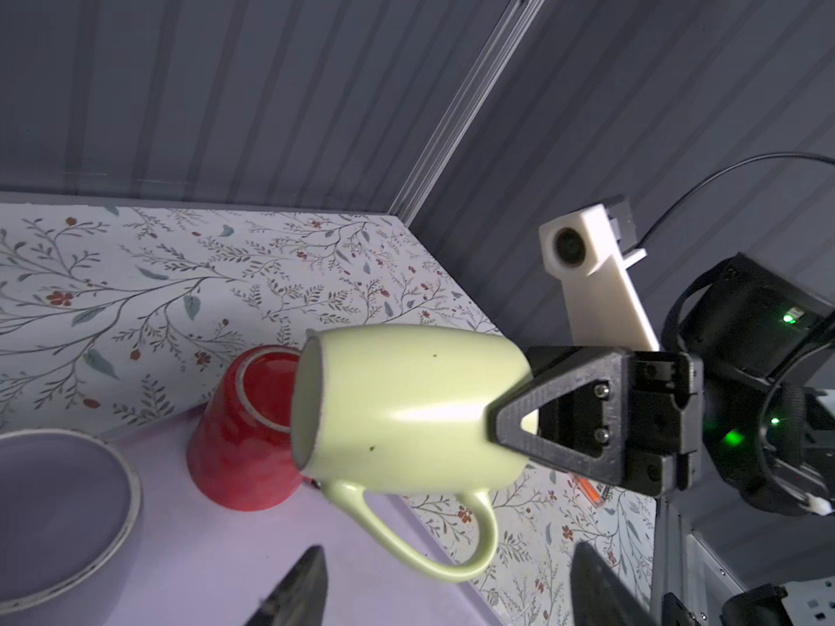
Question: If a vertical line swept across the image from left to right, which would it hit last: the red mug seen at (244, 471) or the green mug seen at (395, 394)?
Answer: the green mug

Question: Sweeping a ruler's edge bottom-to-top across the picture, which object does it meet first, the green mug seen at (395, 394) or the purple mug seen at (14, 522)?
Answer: the purple mug

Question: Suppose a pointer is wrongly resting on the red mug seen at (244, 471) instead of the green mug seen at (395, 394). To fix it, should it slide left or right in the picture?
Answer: right

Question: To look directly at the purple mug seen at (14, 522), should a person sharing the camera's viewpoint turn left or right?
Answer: left

